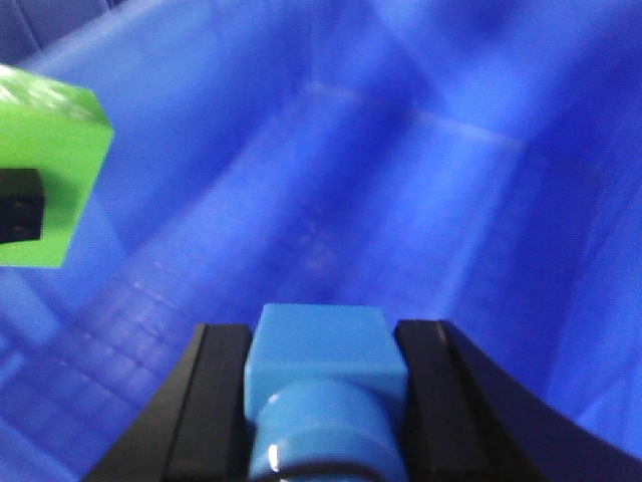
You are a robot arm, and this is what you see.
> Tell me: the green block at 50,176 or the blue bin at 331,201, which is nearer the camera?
The green block.
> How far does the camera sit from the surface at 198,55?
Around 35.0 cm.
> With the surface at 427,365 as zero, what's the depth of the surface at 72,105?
Around 8.2 cm.
